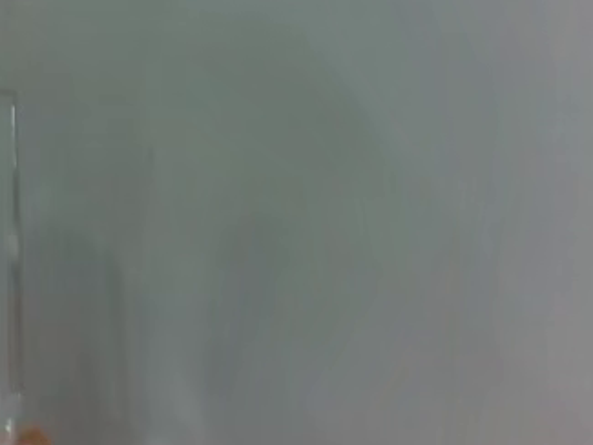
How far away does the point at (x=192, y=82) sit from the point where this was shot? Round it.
18 in
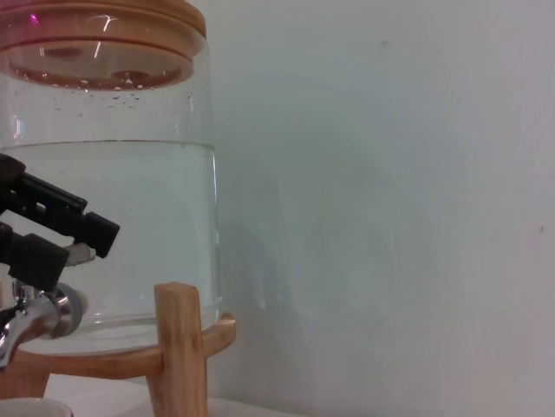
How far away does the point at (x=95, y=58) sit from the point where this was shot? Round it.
13 in
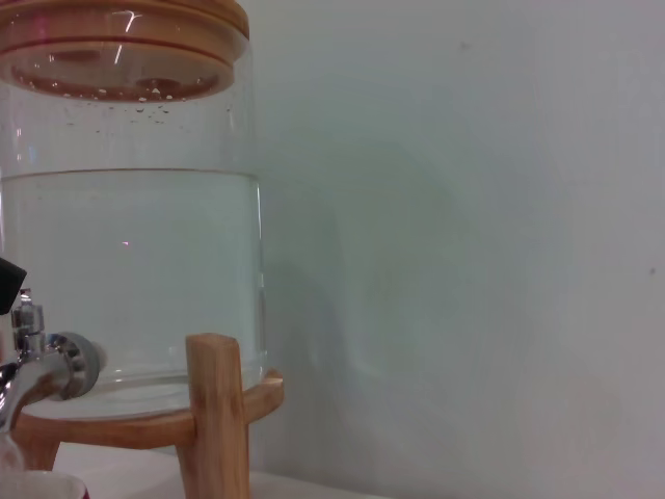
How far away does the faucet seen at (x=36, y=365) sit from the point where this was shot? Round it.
12 in
